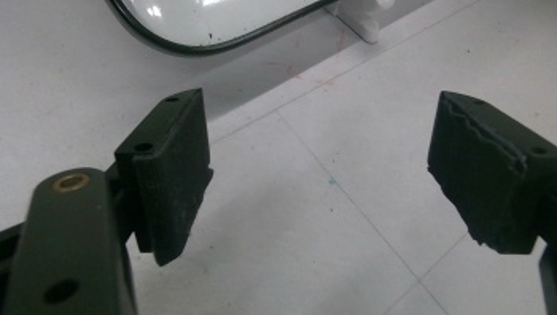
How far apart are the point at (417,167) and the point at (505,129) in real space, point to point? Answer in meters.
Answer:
0.074 m
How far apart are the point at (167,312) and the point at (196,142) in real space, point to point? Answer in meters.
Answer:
0.060 m
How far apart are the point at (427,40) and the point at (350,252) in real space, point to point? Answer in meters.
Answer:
0.133 m
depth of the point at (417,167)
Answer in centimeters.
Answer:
15.1 cm
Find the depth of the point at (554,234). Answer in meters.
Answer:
0.069 m
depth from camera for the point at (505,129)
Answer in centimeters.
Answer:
7.9 cm
